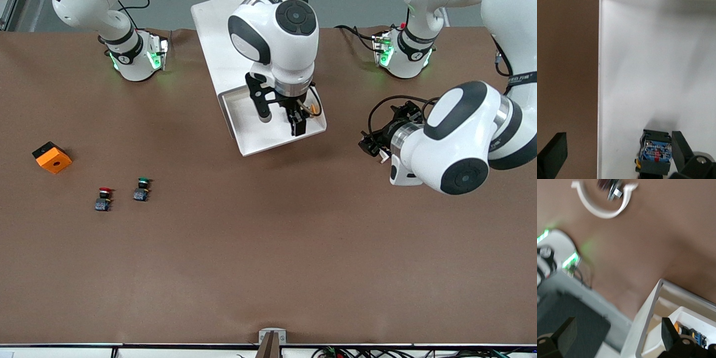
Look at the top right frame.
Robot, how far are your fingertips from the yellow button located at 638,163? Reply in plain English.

About 0.130 m straight-line.

